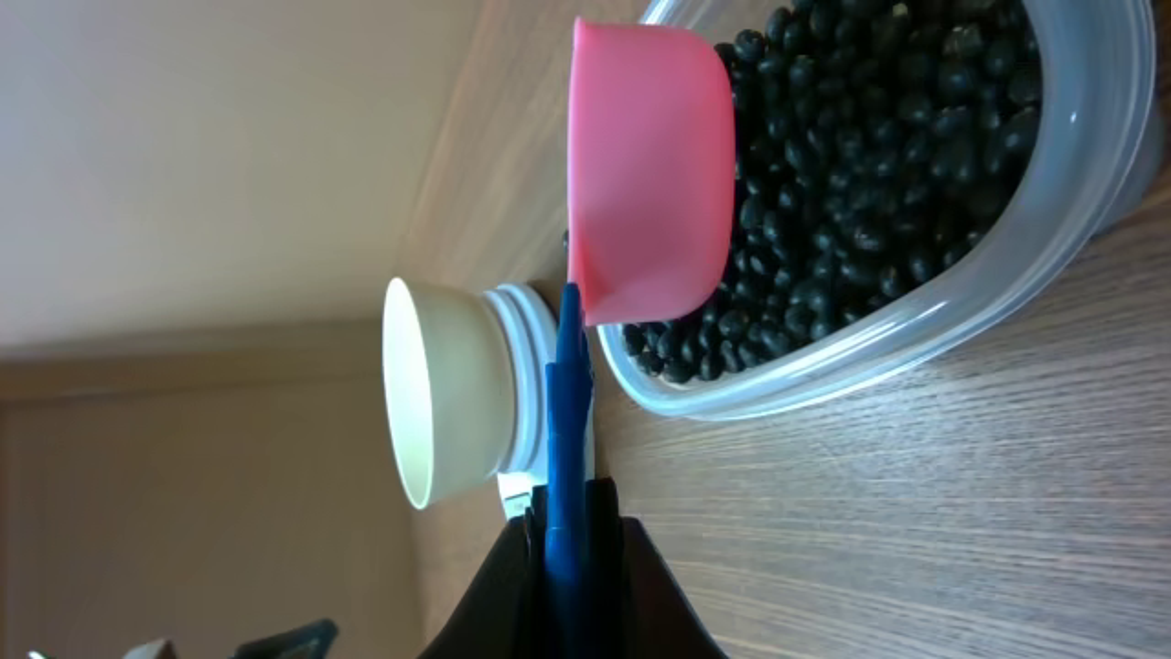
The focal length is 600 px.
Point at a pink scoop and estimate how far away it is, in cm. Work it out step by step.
Position in the image: (652, 127)
Edges: (569, 171), (732, 175)
Span in the image = √((732 - 569)² + (175 - 171)²) = 163 px
Actual span ≈ 3.5 cm
Distance = focal length × actual span / span in the image = 600 × 3.5 / 163 = 12.9 cm
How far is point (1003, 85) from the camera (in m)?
0.13
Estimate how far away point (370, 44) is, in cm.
53.9
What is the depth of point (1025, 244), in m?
0.10
